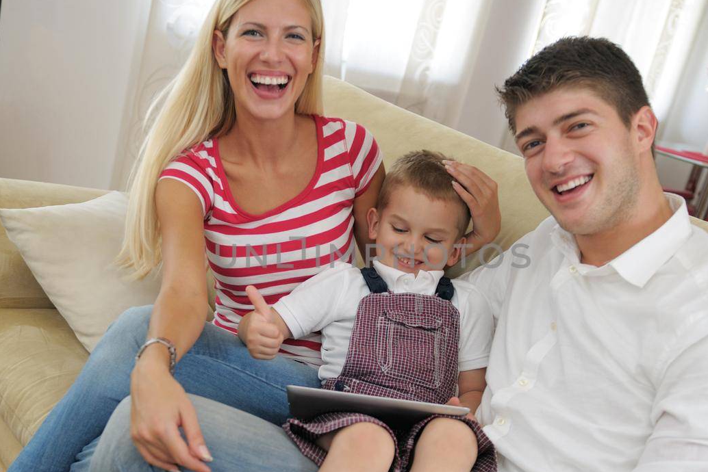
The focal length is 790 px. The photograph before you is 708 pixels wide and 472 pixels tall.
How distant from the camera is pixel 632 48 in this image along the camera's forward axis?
225 inches

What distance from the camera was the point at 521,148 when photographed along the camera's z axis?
1.28m

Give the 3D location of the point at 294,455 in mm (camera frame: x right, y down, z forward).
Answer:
(-87, 324, 1153)

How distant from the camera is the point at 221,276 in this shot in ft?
5.25

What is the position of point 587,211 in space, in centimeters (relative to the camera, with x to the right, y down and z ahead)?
(36, -4, 120)

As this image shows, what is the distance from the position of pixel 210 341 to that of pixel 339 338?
9.6 inches

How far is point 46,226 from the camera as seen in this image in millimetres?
1741

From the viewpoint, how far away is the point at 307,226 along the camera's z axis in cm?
158

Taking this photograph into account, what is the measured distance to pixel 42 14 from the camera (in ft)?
9.98

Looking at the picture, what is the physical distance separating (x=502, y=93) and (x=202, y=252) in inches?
23.9

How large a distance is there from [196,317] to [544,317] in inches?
22.7

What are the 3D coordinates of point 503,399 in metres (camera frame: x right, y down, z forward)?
(0.23, 0.26, 1.22)

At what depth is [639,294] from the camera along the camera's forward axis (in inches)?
44.7

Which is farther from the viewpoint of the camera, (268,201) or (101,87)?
(101,87)

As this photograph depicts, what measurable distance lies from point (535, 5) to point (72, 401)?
14.1 ft

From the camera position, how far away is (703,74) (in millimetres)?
6572

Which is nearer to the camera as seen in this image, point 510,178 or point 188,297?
point 188,297

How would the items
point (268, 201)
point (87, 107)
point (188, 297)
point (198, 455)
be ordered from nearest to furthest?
point (198, 455) < point (188, 297) < point (268, 201) < point (87, 107)

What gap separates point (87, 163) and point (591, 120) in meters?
2.62

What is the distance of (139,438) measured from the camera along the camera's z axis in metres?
1.05

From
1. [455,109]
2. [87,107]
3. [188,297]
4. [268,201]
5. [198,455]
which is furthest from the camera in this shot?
[455,109]

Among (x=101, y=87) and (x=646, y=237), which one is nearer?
(x=646, y=237)

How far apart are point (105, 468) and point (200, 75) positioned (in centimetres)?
84
